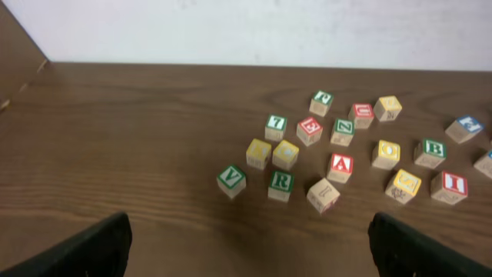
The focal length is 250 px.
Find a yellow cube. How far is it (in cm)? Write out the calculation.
Location: (286, 152)
Endpoints: (274, 149), (296, 161)
Apparent size = sqrt((296 - 274)^2 + (161 - 149)^2) = 25 px
Physical size ≈ 3.6 cm
Distance from the camera = focal length * physical size / apparent size = 250 * 3.6 / 25 = 36.0 cm
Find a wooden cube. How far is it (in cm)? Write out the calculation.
Location: (402, 188)
Endpoints: (396, 199), (410, 173)
Apparent size = sqrt((410 - 396)^2 + (199 - 173)^2) = 30 px
Physical size ≈ 4.0 cm
Distance from the camera = focal length * physical size / apparent size = 250 * 4.0 / 30 = 33.3 cm
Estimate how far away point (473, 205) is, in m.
0.34
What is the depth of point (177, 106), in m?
0.47
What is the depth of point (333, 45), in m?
0.49
